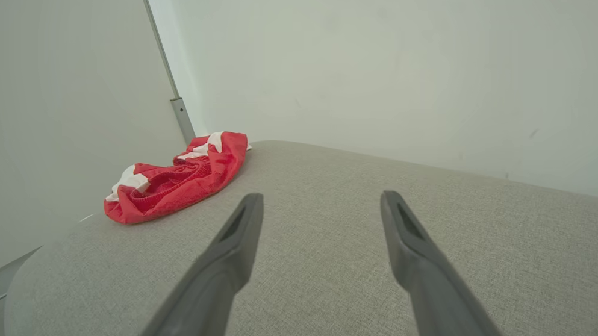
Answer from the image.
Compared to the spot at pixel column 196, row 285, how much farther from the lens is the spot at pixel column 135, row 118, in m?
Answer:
0.983
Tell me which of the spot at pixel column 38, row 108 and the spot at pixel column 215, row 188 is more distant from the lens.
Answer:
spot at pixel column 38, row 108
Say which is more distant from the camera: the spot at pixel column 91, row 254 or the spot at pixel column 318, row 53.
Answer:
spot at pixel column 318, row 53
